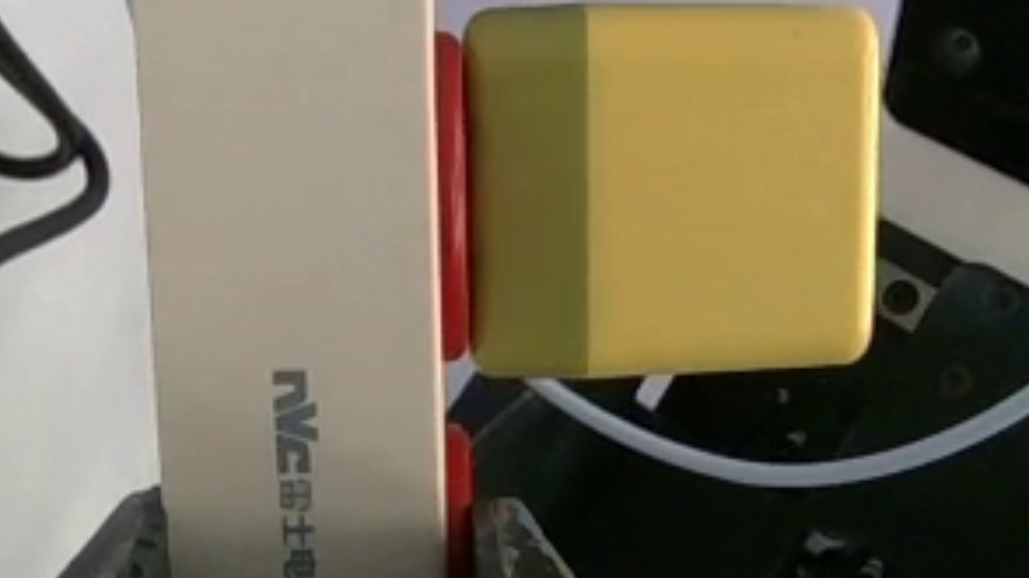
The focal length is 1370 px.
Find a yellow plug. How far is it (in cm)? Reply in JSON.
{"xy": [666, 155], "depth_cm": 13.8}
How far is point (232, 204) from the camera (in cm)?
12.9
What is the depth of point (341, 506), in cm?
13.2
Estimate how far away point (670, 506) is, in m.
0.236
